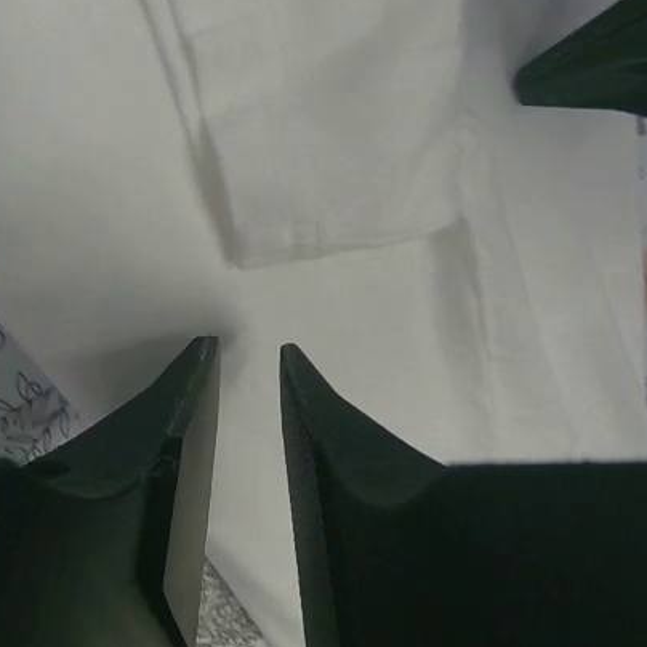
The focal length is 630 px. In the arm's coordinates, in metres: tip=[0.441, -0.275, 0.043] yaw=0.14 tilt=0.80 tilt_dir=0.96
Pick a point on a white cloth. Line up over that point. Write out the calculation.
White cloth: at (8, 28)
Spot straight below the gripper: (206, 330)
Error right in the picture ≈ -0.041 m
Error up in the picture ≈ 0.071 m
Picture right, in the arm's axes = (cos(yaw), sin(yaw)) = (cos(0.14), sin(0.14)) = (0.990, 0.140)
Picture up, in the arm's axes = (-sin(yaw), cos(yaw)) = (-0.140, 0.990)
Move = error right · picture right + error up · picture up = -0.041 · (0.990, 0.140) + 0.071 · (-0.140, 0.990) = (-0.051, 0.065) m
Target = tip + move = (0.441, -0.275) + (-0.051, 0.065) = (0.390, -0.210) m
Length of the move = √((-0.051)² + 0.065²) = 0.083 m
Lined up already (within 0.02 m)? 0.083 ≥ 0.02, so no
